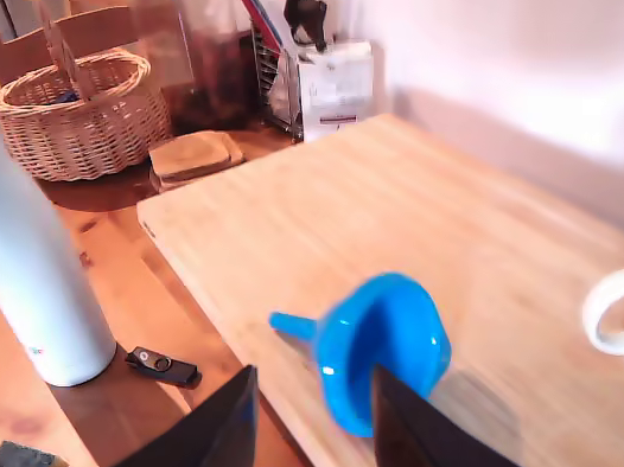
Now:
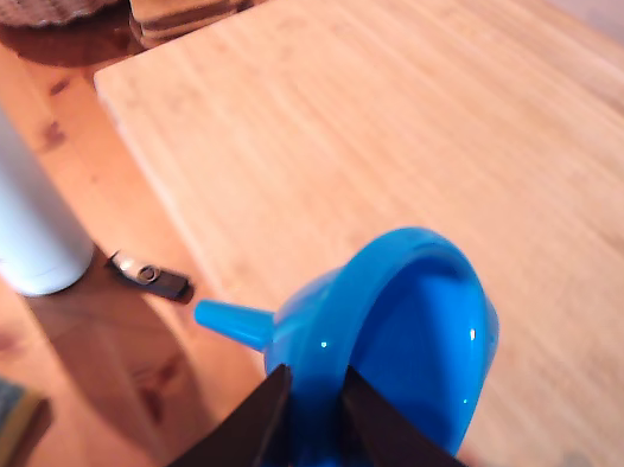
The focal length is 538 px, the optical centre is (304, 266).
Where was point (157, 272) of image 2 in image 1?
[170, 361]
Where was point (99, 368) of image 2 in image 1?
[117, 443]
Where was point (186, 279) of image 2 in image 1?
[195, 366]
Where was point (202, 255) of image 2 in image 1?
[221, 318]
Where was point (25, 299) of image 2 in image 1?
[54, 389]
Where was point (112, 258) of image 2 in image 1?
[132, 353]
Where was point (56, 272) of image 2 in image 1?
[84, 364]
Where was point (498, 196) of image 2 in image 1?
[436, 273]
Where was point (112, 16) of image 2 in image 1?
[133, 174]
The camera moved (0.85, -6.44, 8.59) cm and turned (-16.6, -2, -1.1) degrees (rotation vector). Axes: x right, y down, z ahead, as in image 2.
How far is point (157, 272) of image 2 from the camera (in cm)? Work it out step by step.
Same point in image 1: (170, 361)
Lens distortion: small
Without the rotation = (170, 361) rotated by (16.6, 2, 1.1) degrees = (191, 201)
Shift in y = 201 − 272 = -71 px
Pixels from centre = 201 − 266 = -65 px
Depth = (focal length × move down − pixels from centre × move ahead) ÷ shift = (538 × (-6.44) − (-65) × 8.59) ÷ (-71) = (-3464.72 − (-558.35)) ÷ (-71) = -2906.37 ÷ (-71) = 40.9 cm
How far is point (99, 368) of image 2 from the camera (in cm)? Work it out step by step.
Same point in image 1: (117, 443)
Lens distortion: small
Without the rotation = (117, 443) rotated by (16.6, 2, 1.1) degrees = (145, 277)
Shift in y = 277 − 368 = -91 px
Pixels from centre = 277 − 266 = 11 px
Depth = (focal length × move down − pixels from centre × move ahead) ÷ shift = (538 × (-6.44) − 11 × 8.59) ÷ (-91) = (-3464.72 − 94.49) ÷ (-91) = -3559.21 ÷ (-91) = 39.1 cm
